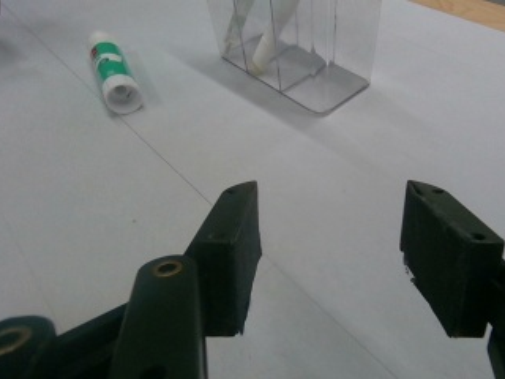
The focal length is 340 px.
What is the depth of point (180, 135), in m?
0.240
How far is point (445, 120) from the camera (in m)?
0.237
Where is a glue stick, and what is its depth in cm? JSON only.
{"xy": [112, 71], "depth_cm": 25.2}
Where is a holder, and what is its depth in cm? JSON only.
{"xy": [314, 54], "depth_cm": 20.9}
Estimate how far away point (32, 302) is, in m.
0.169
